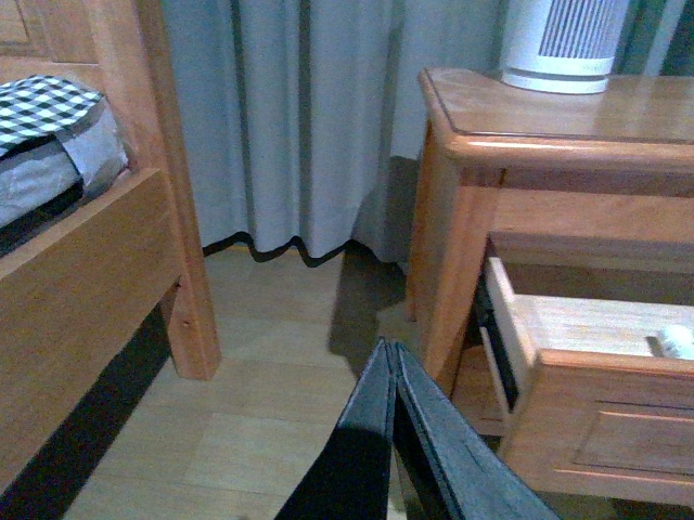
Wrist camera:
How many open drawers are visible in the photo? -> One open drawer
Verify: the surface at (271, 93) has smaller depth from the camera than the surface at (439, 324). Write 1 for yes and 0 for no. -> 0
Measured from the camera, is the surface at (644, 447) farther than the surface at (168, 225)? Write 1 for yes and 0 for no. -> 0
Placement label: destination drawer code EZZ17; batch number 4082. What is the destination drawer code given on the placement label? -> The destination drawer code is EZZ17.
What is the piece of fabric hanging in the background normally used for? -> It is a curtain, which is normally used to cover a window or to block light and provide privacy.
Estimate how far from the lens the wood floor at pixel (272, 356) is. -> 825 millimetres
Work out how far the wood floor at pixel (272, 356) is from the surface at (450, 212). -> 527 millimetres
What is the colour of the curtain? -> Greyish blue
